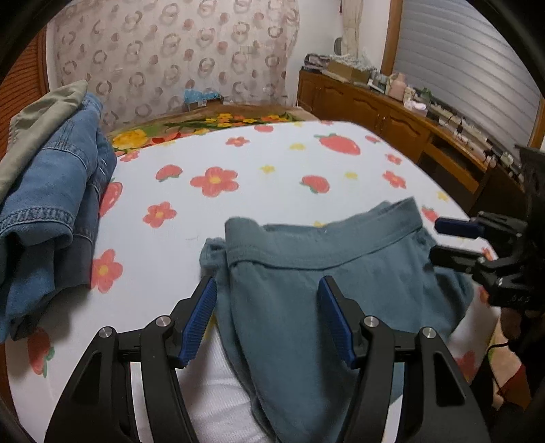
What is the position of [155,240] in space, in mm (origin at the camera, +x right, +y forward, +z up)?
(-97, 165, -8)

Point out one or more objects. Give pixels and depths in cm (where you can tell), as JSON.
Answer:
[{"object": "patterned curtain wall", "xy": [177, 58]}, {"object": "crumpled teal cotton pants", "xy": [306, 272], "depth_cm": 13.1}, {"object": "strawberry sheet", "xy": [259, 191], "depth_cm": 21.8}, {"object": "strawberry-print bed sheet", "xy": [273, 170], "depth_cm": 24.4}]

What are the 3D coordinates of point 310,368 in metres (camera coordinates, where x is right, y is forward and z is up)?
(0.023, 0.094, -0.073)

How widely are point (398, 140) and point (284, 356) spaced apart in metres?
1.51

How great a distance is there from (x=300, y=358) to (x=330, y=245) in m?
0.09

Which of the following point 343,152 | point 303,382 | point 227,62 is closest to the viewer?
point 303,382

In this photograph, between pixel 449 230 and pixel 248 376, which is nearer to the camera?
pixel 248 376

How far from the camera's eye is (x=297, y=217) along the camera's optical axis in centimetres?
19.6

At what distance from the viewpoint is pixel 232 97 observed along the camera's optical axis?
1688 millimetres

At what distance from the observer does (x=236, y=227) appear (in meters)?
0.14

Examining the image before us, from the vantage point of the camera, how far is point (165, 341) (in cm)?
6.5

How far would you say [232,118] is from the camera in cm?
106.6

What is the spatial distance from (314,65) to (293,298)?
2.25 m

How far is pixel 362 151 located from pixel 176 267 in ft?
1.09

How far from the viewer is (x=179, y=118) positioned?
1.06 metres

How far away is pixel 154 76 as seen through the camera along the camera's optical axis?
1.25 metres

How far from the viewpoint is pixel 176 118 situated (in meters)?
1.06

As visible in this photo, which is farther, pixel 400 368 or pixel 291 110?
pixel 291 110
